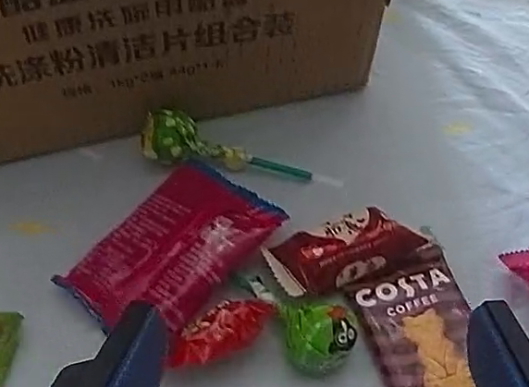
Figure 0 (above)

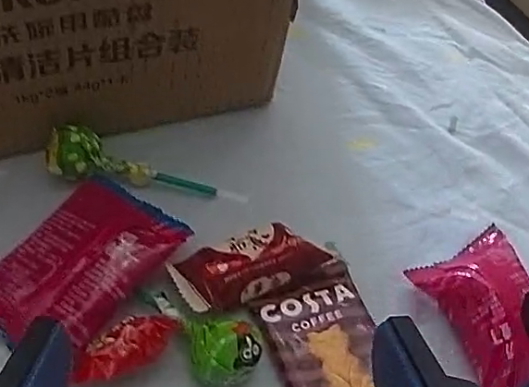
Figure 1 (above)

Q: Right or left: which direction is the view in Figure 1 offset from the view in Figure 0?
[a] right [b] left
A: [a]
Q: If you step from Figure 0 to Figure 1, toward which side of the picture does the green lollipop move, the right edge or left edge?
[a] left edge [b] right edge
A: [a]
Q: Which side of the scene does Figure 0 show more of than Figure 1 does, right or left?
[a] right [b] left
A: [b]
